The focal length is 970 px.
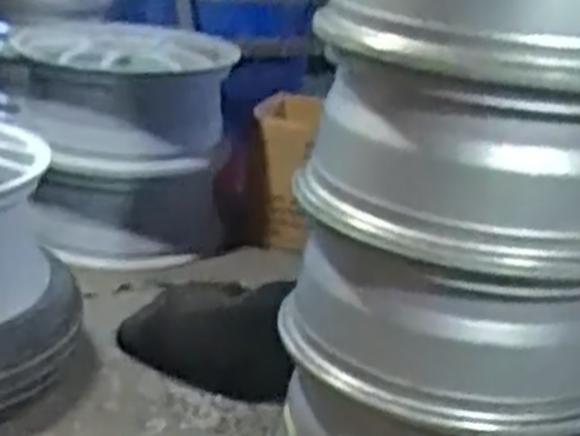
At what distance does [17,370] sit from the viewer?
139.0 cm

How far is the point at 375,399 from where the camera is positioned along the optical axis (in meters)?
1.177

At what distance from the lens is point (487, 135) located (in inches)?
41.45

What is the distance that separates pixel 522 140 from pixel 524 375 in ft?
1.012

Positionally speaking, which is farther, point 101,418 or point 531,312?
point 101,418

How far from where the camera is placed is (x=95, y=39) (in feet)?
6.832

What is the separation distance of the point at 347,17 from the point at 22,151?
62.3 cm

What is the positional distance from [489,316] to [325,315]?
9.47 inches

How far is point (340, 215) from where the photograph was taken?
1143 mm

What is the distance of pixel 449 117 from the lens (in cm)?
105.5

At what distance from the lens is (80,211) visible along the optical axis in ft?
6.811

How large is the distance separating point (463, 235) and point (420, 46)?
0.695ft

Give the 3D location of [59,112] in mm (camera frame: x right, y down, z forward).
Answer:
(-478, -219, 1989)

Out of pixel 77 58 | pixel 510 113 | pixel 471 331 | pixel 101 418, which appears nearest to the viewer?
pixel 510 113

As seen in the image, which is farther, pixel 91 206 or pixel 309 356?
pixel 91 206

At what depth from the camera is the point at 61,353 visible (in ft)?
4.943

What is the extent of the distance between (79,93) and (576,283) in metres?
1.203

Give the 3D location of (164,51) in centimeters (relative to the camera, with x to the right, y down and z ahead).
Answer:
(-26.4, -34.9, 203.3)

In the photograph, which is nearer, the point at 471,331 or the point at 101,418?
the point at 471,331

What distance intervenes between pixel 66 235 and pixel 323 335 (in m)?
0.968

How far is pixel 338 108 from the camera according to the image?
1.146 meters

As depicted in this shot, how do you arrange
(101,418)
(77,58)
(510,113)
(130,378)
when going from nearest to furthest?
(510,113), (101,418), (130,378), (77,58)

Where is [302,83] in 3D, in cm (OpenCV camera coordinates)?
(3.2, -36.1, 262.1)
